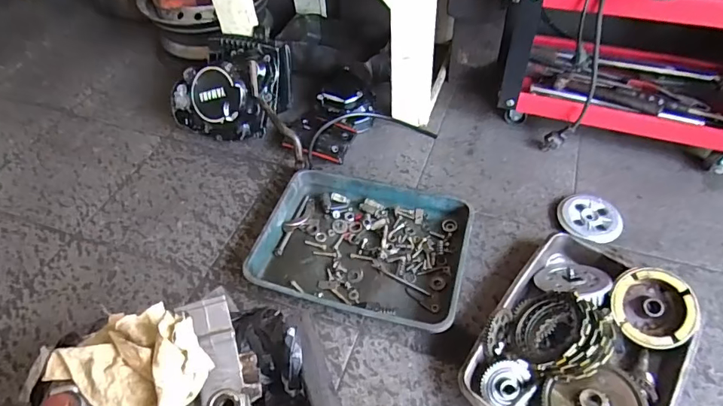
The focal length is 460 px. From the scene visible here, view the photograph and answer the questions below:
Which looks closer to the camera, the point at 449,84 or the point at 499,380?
the point at 499,380

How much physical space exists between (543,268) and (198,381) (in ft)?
1.910

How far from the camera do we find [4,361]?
2.357 feet

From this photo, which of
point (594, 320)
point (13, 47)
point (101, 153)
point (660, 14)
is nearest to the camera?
point (594, 320)

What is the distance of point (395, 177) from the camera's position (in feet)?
3.091

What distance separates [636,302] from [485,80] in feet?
1.996

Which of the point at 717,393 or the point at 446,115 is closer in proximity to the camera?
the point at 717,393

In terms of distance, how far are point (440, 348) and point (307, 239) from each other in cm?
30.2

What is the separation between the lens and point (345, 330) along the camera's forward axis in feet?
2.401

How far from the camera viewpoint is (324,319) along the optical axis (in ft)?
2.459

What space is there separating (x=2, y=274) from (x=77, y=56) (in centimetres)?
71.1

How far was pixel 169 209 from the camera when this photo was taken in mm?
907

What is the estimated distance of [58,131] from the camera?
1075 mm

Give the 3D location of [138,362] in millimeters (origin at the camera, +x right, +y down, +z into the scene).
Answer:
(-188, 135, 385)

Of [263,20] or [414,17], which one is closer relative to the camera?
[414,17]

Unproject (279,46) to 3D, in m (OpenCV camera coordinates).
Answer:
(-0.176, -0.339, 0.982)

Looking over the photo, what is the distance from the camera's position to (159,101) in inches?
45.37

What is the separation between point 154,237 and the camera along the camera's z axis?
0.865 meters

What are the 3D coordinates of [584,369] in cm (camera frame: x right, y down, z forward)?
(28.6, 21.5, 58.5)

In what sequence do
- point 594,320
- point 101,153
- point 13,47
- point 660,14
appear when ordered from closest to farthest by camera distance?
1. point 594,320
2. point 660,14
3. point 101,153
4. point 13,47

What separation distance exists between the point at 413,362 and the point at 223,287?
349mm

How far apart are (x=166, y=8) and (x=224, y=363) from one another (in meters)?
1.023

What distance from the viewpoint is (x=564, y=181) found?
91.4cm
